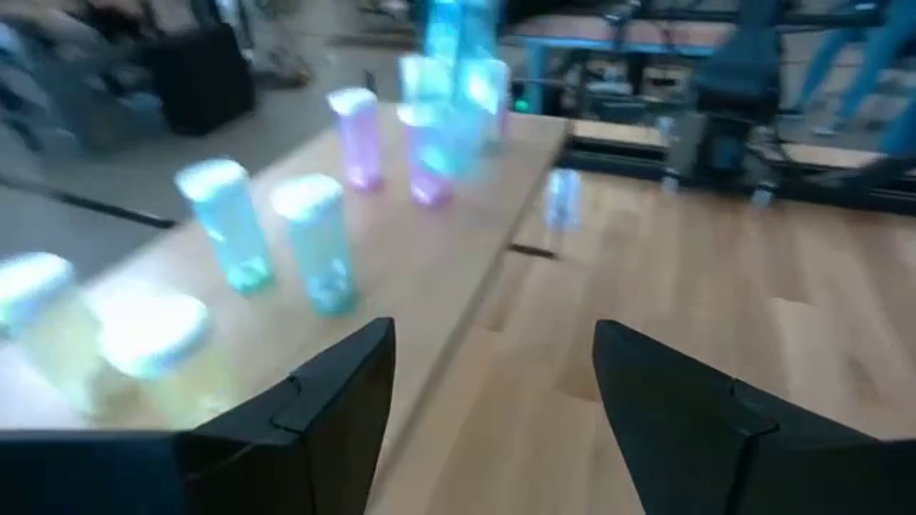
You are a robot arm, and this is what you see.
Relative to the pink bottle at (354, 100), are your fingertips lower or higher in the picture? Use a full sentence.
In the picture, the fingertips appear lower than the pink bottle at (354, 100).
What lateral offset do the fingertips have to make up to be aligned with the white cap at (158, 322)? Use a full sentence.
The side offset from the fingertips to the white cap at (158, 322) works out to 9.8 cm to the left.
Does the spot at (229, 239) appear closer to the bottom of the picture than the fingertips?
No.
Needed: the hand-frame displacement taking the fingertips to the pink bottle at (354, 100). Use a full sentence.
My fingers reach the pink bottle at (354, 100) once I move 7.8 cm to the left, 5.1 cm up and 20.9 cm forward.
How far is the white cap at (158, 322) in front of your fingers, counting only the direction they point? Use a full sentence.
To be level with the white cap at (158, 322), the gripper must still advance 2.2 cm.
